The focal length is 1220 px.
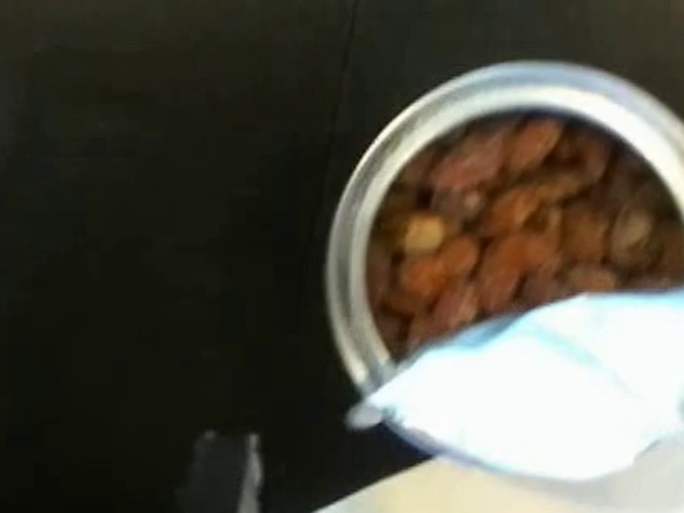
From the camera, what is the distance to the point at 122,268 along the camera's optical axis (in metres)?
0.327

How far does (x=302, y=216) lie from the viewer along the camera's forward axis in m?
0.322

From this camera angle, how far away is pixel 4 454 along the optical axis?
1.093 ft

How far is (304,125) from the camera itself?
31.9 centimetres

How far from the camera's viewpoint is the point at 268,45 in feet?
1.042

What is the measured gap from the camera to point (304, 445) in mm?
328

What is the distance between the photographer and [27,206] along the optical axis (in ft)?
1.070

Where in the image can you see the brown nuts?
(512,233)

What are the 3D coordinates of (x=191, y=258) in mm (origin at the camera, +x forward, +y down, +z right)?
(325, 1, -40)

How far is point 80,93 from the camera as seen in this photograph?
322 millimetres

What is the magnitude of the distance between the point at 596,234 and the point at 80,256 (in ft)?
0.445

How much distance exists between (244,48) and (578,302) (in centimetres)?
11.6

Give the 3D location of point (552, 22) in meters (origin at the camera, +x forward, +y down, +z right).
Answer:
(0.312, -0.059, 0.053)

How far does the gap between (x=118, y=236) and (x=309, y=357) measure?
60 mm
